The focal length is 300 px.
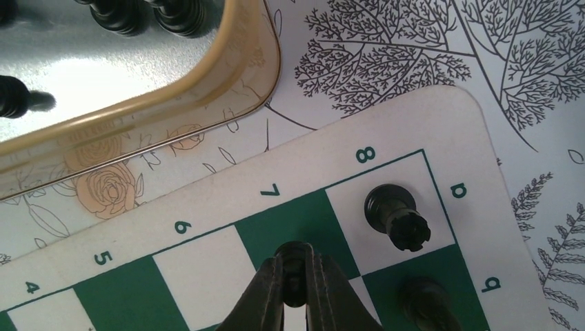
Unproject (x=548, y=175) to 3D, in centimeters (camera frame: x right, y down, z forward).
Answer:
(8.9, 0.3, 10.2)

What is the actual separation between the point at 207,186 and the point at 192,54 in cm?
4.8

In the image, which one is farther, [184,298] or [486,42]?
[184,298]

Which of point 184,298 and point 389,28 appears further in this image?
point 184,298

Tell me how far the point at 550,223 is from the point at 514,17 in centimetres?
7.2

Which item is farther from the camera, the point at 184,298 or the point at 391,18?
the point at 184,298

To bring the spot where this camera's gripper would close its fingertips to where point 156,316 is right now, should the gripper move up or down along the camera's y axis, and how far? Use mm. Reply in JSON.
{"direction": "down", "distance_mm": 28}

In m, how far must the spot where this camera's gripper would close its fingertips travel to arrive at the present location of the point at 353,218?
0.029

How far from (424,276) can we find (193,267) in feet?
0.293

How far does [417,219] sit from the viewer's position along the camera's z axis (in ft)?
0.263

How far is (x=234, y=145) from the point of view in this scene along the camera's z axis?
11.0cm

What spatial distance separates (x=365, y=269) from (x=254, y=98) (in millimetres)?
76

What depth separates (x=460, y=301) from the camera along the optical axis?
110mm

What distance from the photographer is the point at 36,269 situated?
0.404 feet

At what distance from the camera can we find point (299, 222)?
0.365ft

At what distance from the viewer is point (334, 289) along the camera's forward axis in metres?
0.069

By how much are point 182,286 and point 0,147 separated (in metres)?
0.083

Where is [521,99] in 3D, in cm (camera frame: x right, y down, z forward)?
(7.7, -2.3, 9.9)

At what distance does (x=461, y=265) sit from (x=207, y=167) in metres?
0.101

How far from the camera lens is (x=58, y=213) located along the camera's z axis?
121mm

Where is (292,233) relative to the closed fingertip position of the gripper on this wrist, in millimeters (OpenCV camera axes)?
(-2, -9, 17)

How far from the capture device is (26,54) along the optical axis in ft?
0.357

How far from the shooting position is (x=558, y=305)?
109 millimetres

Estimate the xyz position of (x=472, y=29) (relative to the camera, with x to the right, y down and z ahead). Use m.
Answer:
(0.059, -0.046, 0.098)

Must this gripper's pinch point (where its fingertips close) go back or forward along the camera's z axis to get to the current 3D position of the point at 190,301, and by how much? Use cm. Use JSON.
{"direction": "forward", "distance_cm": 2.4}
